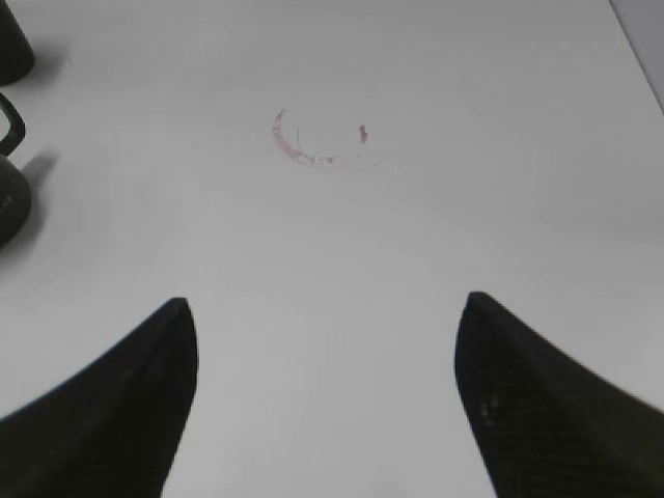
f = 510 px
> Compare the depth of pixel column 134, row 141 and pixel column 499, row 327; which is closer to the camera? Tell me briefly.
Pixel column 499, row 327 is the nearer one.
> Now find how far pixel column 8, row 210 is from pixel column 134, row 141. No need to be exact. Tell me briefly.
My estimate is 11 cm.
> Tell me the distance from the viewpoint to pixel column 8, row 210. No need to be exact. Tell me briefly.
The depth is 37 cm.
> What's the distance from my viewpoint to pixel column 256, row 72? No need to be exact. Tell me briefly.
Depth: 48 cm.
